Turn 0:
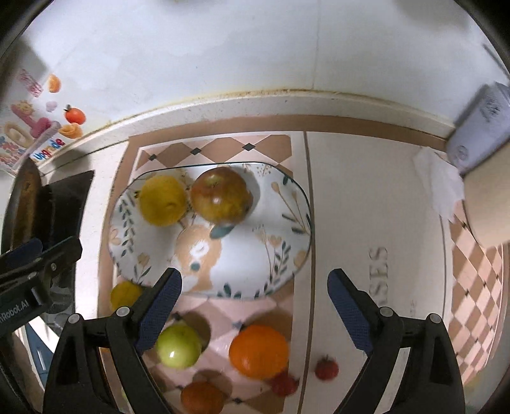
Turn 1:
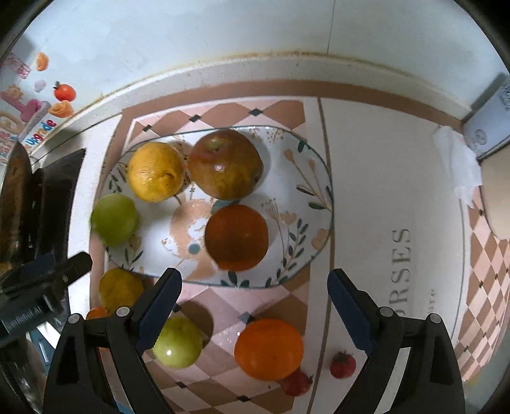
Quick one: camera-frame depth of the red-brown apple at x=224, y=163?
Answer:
14.6 centimeters
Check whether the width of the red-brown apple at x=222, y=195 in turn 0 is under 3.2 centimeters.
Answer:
No
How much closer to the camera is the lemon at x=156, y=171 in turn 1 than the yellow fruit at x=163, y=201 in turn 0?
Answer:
3.9 centimeters
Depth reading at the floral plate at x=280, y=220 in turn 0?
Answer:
22.6 centimeters
